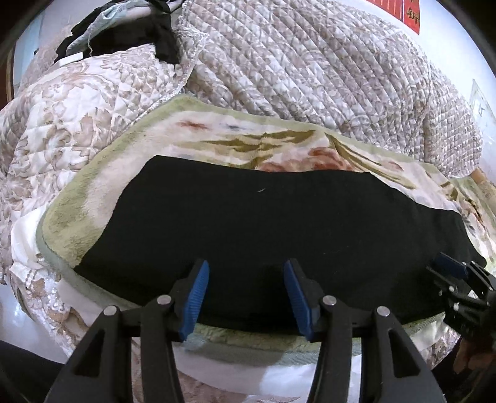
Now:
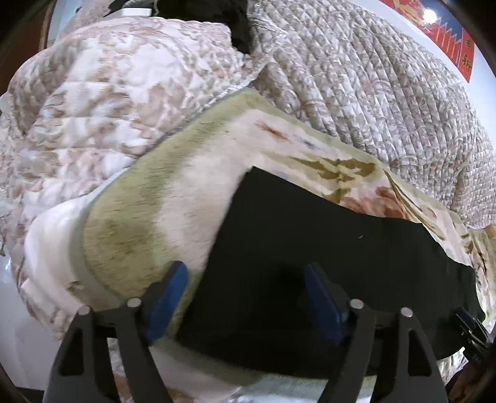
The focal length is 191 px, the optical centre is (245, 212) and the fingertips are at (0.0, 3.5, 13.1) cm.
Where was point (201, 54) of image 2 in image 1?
[122, 79]
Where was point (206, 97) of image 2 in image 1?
[135, 112]
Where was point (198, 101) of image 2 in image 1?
[127, 118]
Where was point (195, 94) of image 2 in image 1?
[122, 113]
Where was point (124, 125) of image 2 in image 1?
[67, 150]
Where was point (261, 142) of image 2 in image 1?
[176, 136]
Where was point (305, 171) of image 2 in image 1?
[215, 149]
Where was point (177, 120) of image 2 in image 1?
[108, 137]
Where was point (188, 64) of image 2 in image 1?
[111, 91]
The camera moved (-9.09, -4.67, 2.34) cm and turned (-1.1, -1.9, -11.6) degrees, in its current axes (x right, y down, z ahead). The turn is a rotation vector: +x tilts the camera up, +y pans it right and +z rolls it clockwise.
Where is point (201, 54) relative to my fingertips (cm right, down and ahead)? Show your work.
Same point in image 1: (122, 79)
Lens distortion: too large to triangulate
Depth: about 19.1 cm
Right of the camera: about -6.0 cm
Down from the camera: about -21.9 cm
Offset = (right, down, depth) - fingertips = (-6.0, -21.9, 19.1) - (0.0, 3.5, 13.1) = (-6.0, -25.4, 6.0) cm
If I closed now, would that point be between the fingertips? no
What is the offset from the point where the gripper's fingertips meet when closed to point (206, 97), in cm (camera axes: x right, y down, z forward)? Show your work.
Same point in image 1: (135, 112)
Lens distortion: too large to triangulate
Depth: about 24.5 cm
Right of the camera: about -5.8 cm
Down from the camera: about -17.4 cm
Offset = (right, down, depth) - fingertips = (-5.8, -17.4, 24.5) - (0.0, 3.5, 13.1) = (-5.8, -20.9, 11.4) cm
If I closed now, would that point be between the fingertips? no
